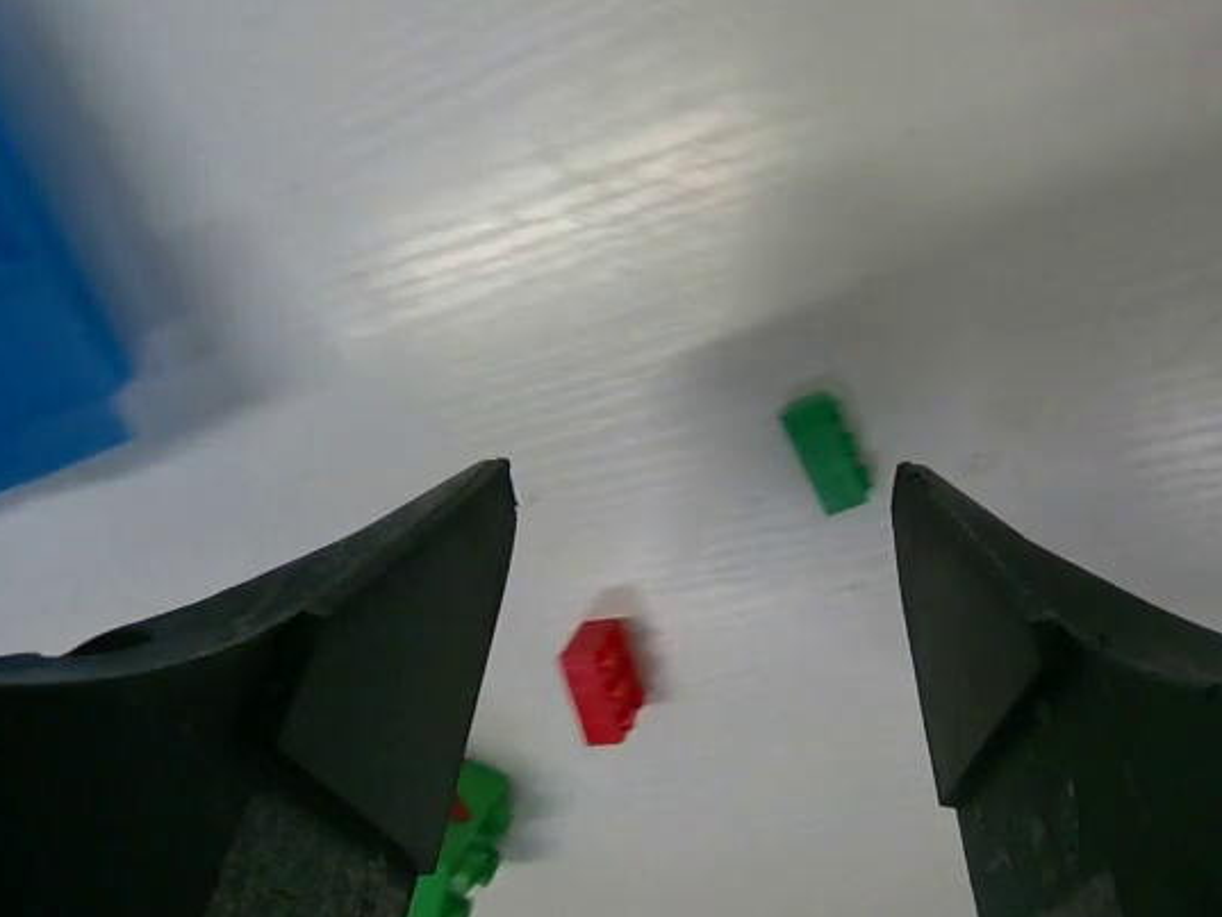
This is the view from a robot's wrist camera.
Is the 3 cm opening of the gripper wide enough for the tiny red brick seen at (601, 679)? yes
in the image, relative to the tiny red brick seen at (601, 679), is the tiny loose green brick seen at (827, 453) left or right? right
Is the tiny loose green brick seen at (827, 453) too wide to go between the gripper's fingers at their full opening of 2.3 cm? no
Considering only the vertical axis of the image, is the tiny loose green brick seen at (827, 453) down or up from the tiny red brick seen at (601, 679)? up
